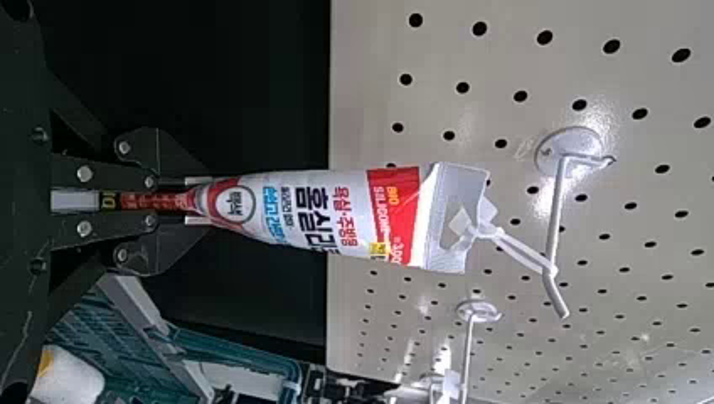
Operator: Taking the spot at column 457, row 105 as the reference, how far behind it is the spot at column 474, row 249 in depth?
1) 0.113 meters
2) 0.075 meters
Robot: 2
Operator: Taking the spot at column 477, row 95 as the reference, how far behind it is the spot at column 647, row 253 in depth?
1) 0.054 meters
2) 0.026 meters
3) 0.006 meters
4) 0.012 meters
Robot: 1
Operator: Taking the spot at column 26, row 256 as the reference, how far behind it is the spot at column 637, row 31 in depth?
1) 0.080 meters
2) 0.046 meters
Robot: 1
